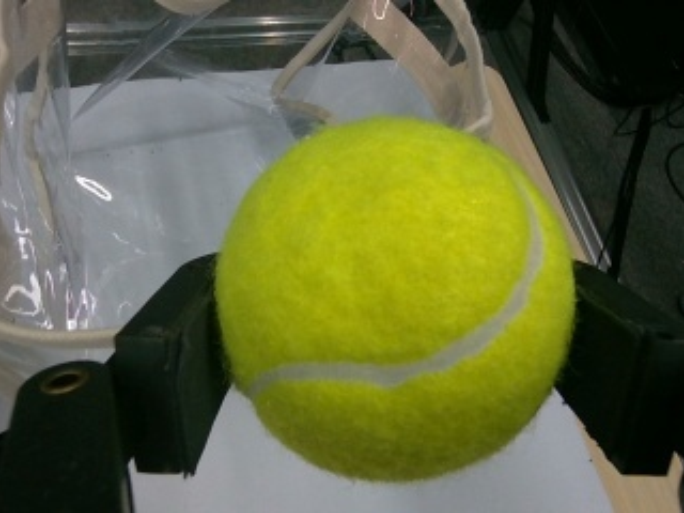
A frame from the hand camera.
Q: Tell me the distance from the viewpoint to the yellow-green tennis ball at 396,293.
A: The yellow-green tennis ball at 396,293 lies at roughly 0.064 m from the camera.
Q: Point 349,379 vs point 597,110: is the first one farther from the camera? Write 1 for yes and 0 for no.
A: 0
Q: Which one is closer to the lens, point 620,127 or point 140,127, in this image?
A: Between point 620,127 and point 140,127, the one closer to the camera is point 140,127.
Q: Quick sanity check: point 221,441 more than 0.2 m out from the camera? Write 1 for yes and 0 for no.
A: 1
Q: What is the depth value of point 35,251?
A: Point 35,251 lies at roughly 0.335 m from the camera.
Q: How distant is the yellow-green tennis ball at 396,293 from point 140,127?
A: As the crow flies, point 140,127 to the yellow-green tennis ball at 396,293 is 0.378 m.
Q: what depth is point 193,492 at
A: The distance between the lens and point 193,492 is 0.303 m.
Q: What distance separates point 620,127 from point 349,379?
A: Measured point to point, point 620,127 and point 349,379 are 1.649 m apart.
